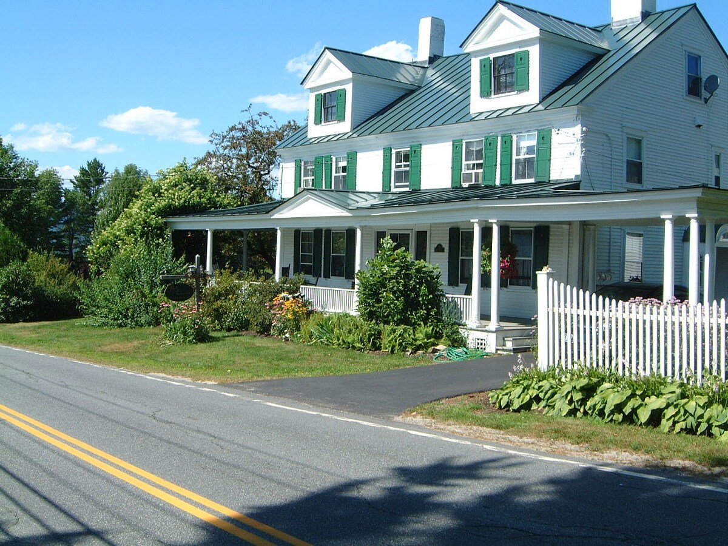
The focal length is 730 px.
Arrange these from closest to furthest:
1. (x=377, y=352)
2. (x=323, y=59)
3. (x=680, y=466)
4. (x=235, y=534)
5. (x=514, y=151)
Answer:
1. (x=235, y=534)
2. (x=680, y=466)
3. (x=377, y=352)
4. (x=514, y=151)
5. (x=323, y=59)

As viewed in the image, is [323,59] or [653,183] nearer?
[653,183]

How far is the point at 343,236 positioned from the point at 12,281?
13858mm

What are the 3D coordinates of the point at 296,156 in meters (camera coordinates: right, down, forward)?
(-2.65, -4.61, 28.67)

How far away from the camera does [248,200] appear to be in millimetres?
43031

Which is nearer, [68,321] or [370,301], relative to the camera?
[370,301]

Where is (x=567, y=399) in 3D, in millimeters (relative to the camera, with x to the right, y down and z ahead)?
(2740, 1703, 9773)

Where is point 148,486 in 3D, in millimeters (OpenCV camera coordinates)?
(-1939, 1923, 6527)

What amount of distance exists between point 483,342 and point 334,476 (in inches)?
431

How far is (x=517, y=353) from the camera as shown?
16.9 meters

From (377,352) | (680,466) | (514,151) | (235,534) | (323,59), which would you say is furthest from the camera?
(323,59)

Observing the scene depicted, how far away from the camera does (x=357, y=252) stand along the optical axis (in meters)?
20.6

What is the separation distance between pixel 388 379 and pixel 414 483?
688 cm

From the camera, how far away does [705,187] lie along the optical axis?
42.8 ft

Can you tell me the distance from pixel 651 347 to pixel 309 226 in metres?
15.0

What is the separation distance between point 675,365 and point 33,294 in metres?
26.8

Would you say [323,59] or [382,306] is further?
[323,59]

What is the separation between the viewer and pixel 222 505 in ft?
19.8

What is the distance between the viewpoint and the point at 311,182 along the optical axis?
2817 cm

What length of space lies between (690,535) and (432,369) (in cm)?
948

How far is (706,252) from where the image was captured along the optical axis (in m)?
14.5

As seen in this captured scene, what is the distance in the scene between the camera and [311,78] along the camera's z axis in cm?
2797

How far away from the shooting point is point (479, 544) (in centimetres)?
512
